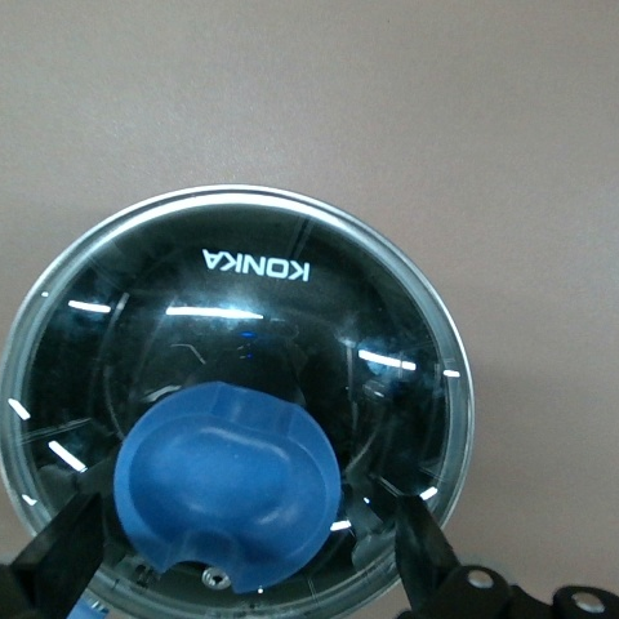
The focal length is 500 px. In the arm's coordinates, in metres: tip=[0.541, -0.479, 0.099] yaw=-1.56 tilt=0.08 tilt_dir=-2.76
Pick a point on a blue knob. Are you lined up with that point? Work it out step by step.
Blue knob: at (223, 498)
Going straight down, the gripper lands at: (251, 504)
Gap right in the image: about -0.005 m
Gap up in the image: about 0.021 m
Image right, in the arm's axes = (cos(yaw), sin(yaw)) = (cos(-1.56), sin(-1.56)) = (0.011, -1.000)
Image up, in the arm's axes = (-sin(yaw), cos(yaw)) = (1.000, 0.011)
Move = gap right * image right + gap up * image up = -0.005 * (0.011, -1.000) + 0.021 * (1.000, 0.011) = (0.021, 0.005) m
New position = tip + move = (0.541, -0.479) + (0.021, 0.005) = (0.562, -0.474) m
Length of the move = sqrt(0.021^2 + 0.005^2) = 0.022 m
Lined up (within 0.02 m)? 0.022 >= 0.02, so no
